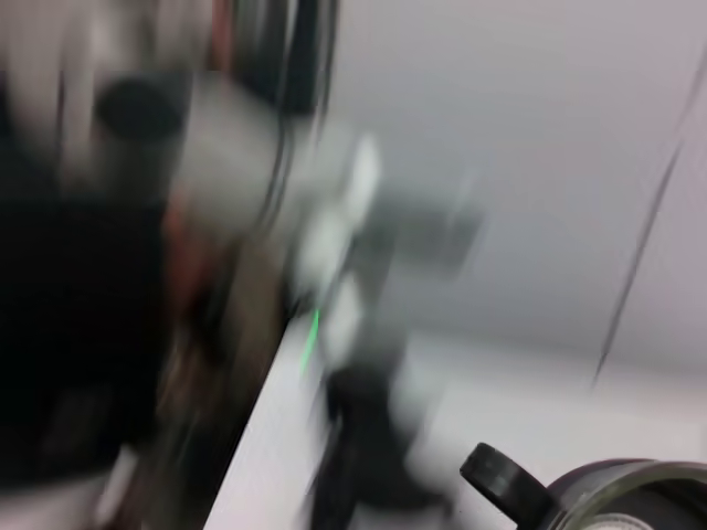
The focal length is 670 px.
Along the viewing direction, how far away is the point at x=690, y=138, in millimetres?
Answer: 707 mm or so.
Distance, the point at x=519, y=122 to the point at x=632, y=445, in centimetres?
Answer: ~37.9 cm
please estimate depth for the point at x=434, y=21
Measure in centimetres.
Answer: Roughly 71.6 cm.
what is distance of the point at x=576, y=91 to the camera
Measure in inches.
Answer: Maybe 28.1 in.
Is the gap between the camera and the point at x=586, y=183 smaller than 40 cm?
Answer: No
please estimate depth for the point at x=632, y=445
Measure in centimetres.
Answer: Somewhere near 74.8 cm.
